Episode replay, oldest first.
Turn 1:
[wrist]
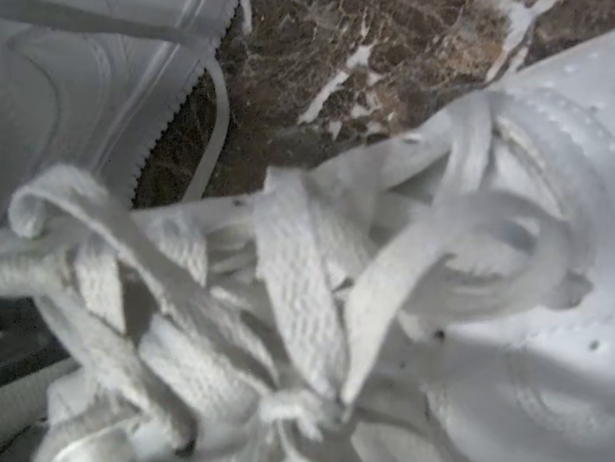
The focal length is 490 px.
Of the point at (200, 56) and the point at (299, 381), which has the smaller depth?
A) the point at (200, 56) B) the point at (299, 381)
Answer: B
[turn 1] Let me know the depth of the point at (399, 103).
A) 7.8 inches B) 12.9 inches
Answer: A
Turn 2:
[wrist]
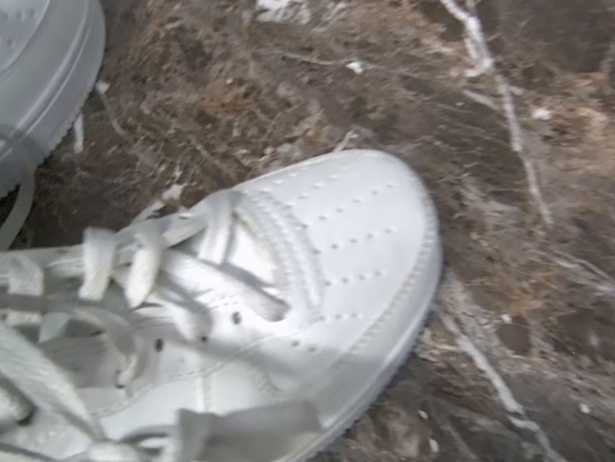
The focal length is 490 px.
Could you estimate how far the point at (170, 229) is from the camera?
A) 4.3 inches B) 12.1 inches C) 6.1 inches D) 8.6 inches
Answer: C
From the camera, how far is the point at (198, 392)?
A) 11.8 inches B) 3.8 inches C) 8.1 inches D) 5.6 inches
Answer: D
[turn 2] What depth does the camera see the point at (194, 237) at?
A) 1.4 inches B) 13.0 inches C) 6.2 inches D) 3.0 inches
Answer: C
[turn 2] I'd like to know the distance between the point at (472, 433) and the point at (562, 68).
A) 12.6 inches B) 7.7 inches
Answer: B
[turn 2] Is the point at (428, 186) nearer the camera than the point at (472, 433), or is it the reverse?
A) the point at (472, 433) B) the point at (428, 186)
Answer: A
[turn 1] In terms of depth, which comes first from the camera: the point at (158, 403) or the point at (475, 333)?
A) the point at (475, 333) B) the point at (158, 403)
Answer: B
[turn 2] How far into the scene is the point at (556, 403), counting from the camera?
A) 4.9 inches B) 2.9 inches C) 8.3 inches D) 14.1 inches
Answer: C
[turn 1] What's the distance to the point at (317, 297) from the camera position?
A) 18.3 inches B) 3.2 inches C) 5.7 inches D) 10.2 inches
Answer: B
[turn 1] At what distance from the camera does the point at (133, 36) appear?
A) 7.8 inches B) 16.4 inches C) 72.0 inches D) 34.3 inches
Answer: A
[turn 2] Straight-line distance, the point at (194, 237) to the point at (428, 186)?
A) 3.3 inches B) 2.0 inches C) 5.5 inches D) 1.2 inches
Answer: C
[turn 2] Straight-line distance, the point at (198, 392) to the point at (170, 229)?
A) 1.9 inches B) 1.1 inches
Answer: A
